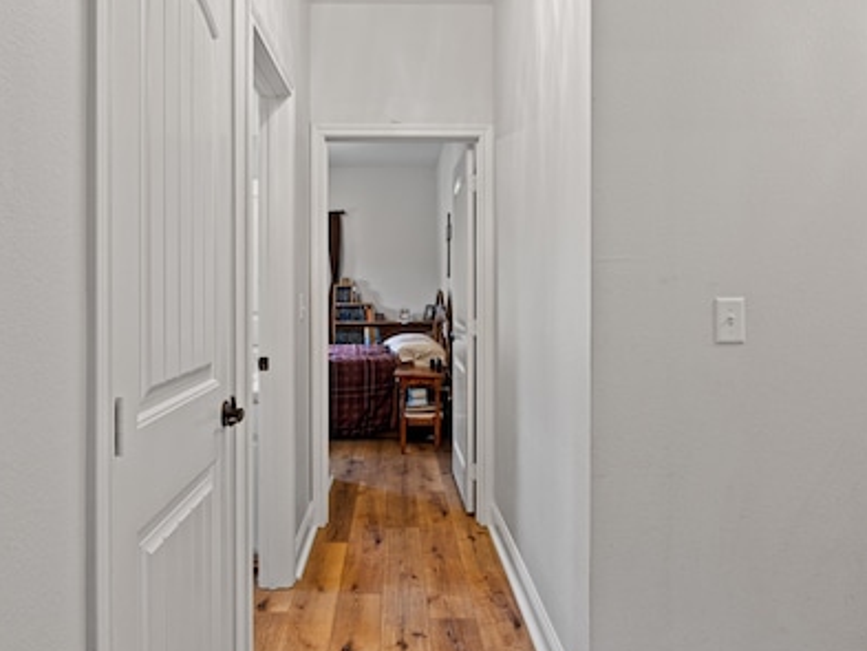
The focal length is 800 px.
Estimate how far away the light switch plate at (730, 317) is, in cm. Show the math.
Endpoints: (730, 297), (730, 344)
Physical size: about 11.5 cm
Size in pixels = 344 - 297 = 47 px
Depth = focal length * physical size / size in pixels = 800 * 11.5 / 47 = 195.7 cm
